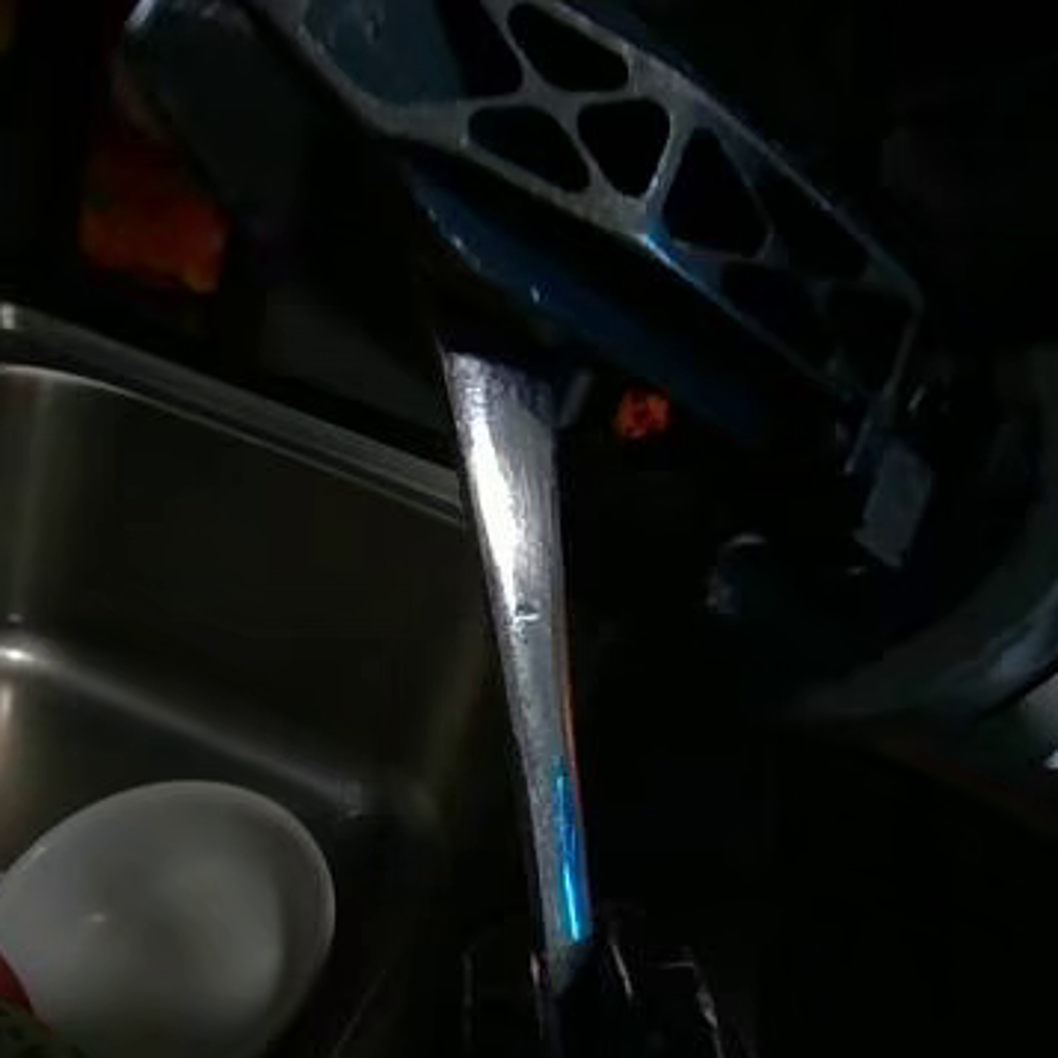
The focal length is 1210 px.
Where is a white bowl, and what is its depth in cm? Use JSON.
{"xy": [164, 923], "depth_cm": 54.6}
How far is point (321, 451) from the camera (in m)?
0.631
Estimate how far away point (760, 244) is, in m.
0.114
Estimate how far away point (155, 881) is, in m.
0.553
